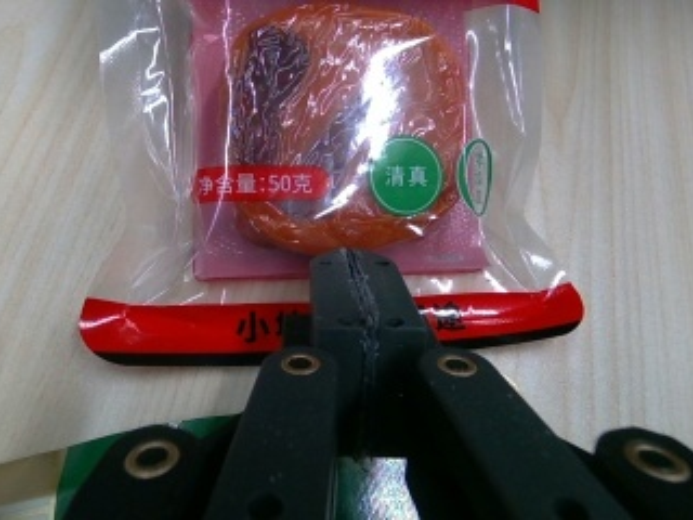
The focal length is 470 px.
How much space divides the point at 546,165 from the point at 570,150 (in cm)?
1.1

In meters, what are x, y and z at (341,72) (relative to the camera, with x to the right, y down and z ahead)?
(-0.001, -0.039, 0.097)

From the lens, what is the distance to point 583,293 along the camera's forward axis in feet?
0.42

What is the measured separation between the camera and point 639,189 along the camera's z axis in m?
0.15

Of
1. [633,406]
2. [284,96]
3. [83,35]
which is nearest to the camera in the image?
[284,96]

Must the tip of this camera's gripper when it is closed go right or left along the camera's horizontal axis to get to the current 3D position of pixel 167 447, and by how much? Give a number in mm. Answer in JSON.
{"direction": "left", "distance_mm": 21}

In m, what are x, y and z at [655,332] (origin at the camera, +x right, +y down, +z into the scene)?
(0.079, 0.019, 0.127)

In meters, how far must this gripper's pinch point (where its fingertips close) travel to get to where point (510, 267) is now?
0.04

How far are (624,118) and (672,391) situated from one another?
0.09 meters

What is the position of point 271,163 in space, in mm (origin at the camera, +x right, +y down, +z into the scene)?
(-16, -20, 99)

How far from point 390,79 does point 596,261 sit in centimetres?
7.8

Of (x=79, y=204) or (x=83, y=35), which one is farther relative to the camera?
(x=83, y=35)

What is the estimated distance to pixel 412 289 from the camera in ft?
0.33

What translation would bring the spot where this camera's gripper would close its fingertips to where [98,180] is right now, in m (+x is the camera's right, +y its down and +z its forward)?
(-0.065, -0.028, 0.004)

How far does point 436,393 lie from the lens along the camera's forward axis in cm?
6.3

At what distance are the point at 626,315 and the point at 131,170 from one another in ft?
0.45

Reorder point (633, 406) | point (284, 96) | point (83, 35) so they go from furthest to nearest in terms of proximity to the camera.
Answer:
point (83, 35)
point (633, 406)
point (284, 96)

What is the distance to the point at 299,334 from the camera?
3.26 inches

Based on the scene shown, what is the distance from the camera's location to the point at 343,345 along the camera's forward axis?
0.07m

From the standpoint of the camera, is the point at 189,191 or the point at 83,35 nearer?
the point at 189,191

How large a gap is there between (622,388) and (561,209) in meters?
0.05

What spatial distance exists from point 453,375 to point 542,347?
0.06m

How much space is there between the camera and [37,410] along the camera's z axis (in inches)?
3.67

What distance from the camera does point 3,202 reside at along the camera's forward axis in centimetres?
11.1

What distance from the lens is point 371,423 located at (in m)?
0.08

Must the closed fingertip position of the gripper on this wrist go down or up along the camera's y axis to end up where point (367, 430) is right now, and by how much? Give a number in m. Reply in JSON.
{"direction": "down", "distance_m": 0.020}

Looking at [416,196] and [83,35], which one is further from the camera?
[83,35]
